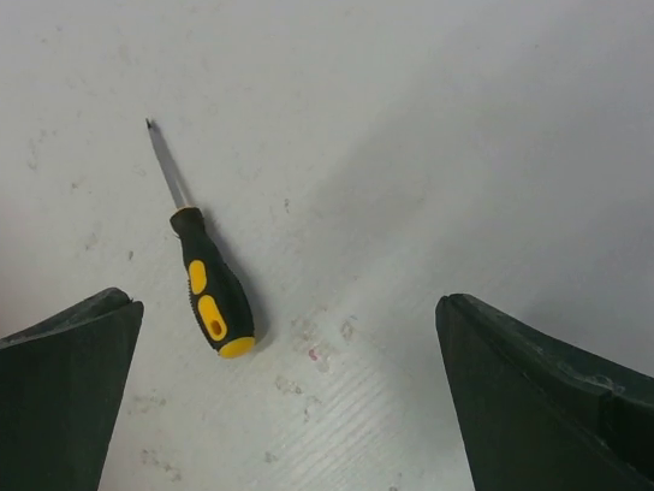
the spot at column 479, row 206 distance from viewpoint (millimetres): 220
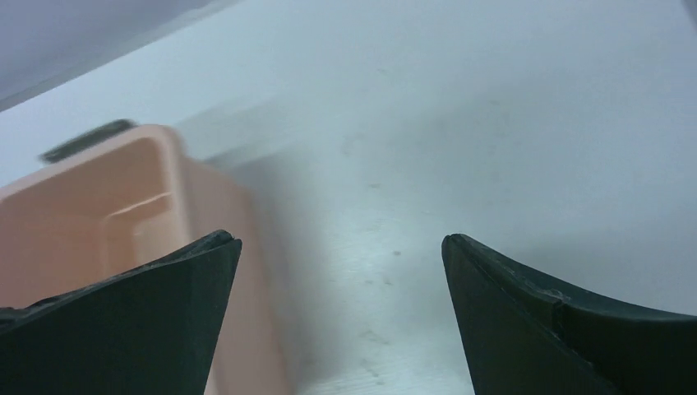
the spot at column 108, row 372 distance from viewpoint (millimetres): 70
